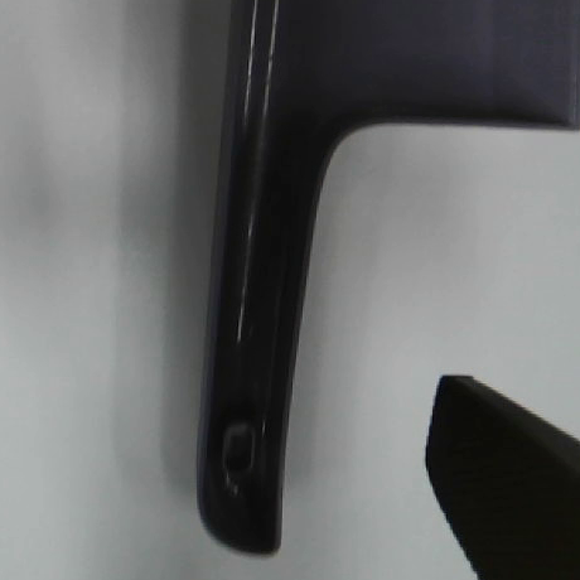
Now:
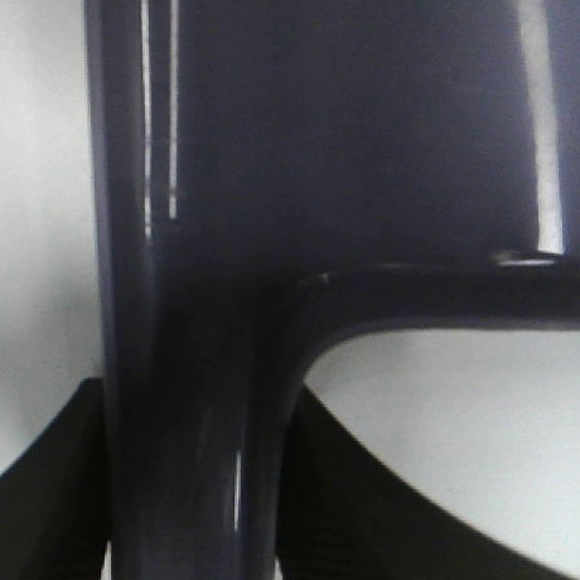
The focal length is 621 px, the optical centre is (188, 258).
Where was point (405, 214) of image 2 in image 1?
[392, 94]
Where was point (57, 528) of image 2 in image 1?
on the gripper
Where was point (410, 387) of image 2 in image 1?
[388, 218]
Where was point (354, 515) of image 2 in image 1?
on the gripper
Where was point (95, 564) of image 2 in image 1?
on the gripper
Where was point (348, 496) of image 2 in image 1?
on the gripper
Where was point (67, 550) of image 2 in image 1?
on the gripper
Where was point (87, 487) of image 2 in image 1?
on the gripper
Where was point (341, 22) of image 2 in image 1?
out of view
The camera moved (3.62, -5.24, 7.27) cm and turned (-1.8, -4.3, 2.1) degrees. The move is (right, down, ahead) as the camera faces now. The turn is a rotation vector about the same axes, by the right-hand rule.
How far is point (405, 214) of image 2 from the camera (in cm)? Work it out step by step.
In image 1: (392, 94)
Lens distortion: small
Corrected for the turn = (392, 94) rotated by (1.8, 4.3, -2.1) degrees = (440, 59)
Disparity in y = 59 - 214 = -155 px
Pixels from centre = 59 - 258 = -199 px
Depth = (focal length * move down - pixels from centre * move ahead) / disparity = (621 * (-5.24) - (-199) * 7.27) / (-155) = (-3254.04 - (-1446.73)) / (-155) = -1807.31 / (-155) = 11.7 cm
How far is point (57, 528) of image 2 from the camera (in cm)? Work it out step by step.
In image 1: it moves with the camera, so can't triangulate
Depth: about 7.3 cm
